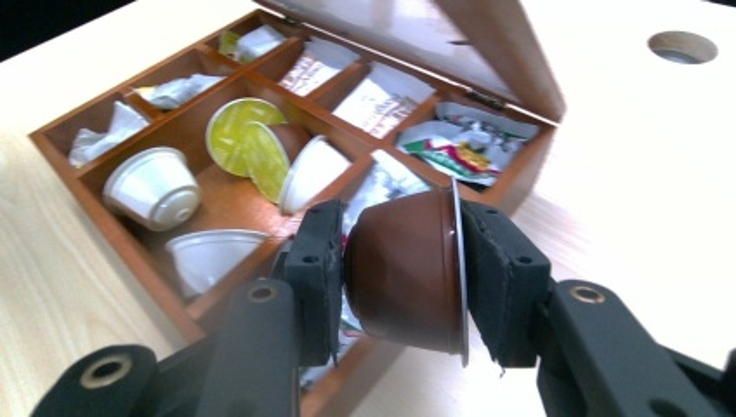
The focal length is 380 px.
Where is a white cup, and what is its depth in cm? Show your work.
Location: (151, 188)
Opposite edges: (133, 157), (168, 227)
Size in the image = sqrt((168 - 133)**2 + (227 - 157)**2) = 78 px
True size ~ 4.5 cm
Depth = focal length * true size / size in the image = 380 * 4.5 / 78 = 21.9 cm
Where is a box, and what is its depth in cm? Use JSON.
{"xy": [400, 33], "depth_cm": 22.4}
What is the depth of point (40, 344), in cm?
21.0
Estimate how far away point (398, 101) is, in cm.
24.2
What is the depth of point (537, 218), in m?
0.226
